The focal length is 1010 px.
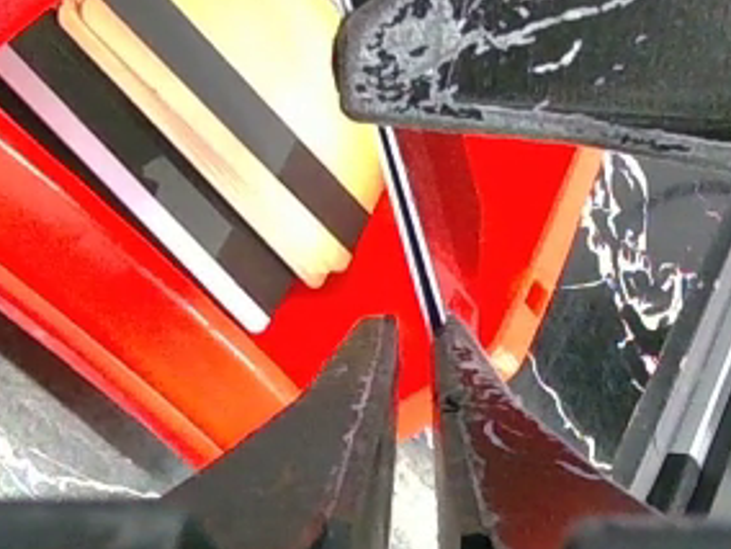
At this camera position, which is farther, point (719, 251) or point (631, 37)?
point (719, 251)

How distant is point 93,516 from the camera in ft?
0.14

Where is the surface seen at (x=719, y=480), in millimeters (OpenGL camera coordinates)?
(142, -82, -399)

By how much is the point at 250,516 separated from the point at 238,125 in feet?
0.49

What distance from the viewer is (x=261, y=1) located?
22.6 cm

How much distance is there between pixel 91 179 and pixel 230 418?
0.180 feet

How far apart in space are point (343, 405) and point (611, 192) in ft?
0.92

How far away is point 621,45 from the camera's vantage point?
0.11 meters

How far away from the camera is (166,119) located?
20.9cm

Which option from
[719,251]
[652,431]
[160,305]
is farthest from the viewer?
[719,251]

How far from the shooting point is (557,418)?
0.34 metres

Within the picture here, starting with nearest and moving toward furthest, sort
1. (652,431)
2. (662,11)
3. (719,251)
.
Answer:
(662,11) < (652,431) < (719,251)

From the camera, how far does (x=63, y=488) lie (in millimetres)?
220

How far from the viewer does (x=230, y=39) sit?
8.64 inches

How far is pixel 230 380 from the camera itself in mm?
200

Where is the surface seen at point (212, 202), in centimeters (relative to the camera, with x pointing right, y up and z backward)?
(-3.3, 1.6, -21.9)

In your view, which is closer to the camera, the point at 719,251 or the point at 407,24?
the point at 407,24

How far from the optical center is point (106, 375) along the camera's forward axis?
193 mm

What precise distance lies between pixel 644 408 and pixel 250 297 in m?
0.21

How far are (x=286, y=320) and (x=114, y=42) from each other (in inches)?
2.88

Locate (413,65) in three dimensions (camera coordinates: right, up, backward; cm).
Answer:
(0.6, 2.4, -11.5)
